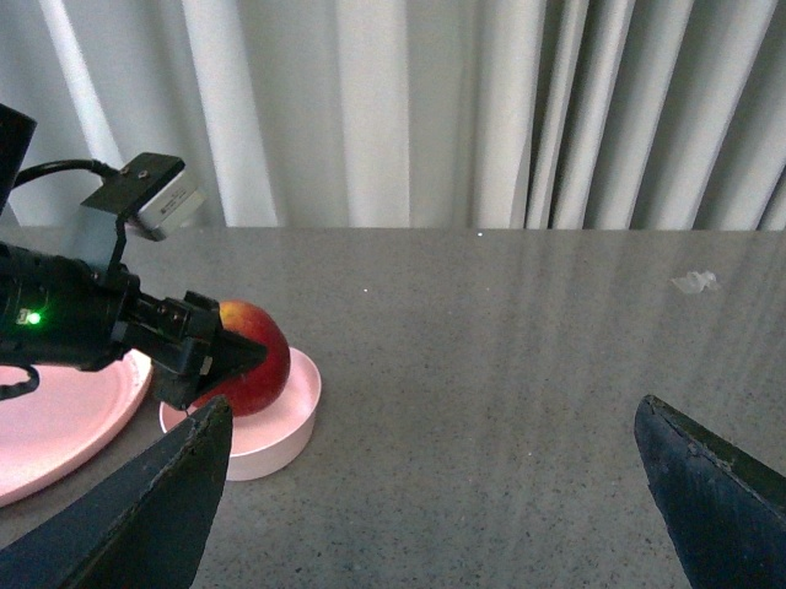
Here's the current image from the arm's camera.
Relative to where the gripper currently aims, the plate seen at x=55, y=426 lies 286 mm left and 219 mm down.
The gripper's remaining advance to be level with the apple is 194 mm.
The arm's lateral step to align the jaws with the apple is 111 mm left.
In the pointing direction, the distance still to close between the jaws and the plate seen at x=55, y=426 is 215 mm.
